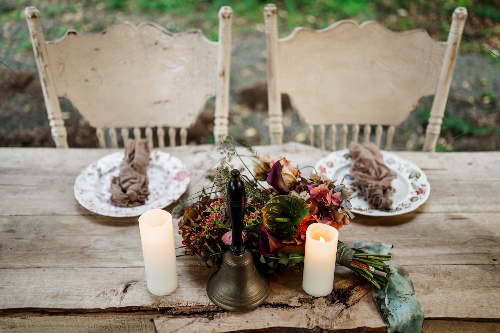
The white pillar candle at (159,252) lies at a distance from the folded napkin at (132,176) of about 0.34 m.
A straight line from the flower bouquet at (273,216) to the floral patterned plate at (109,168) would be 0.55 m long.
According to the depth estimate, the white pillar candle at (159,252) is 0.99 m from the camera.
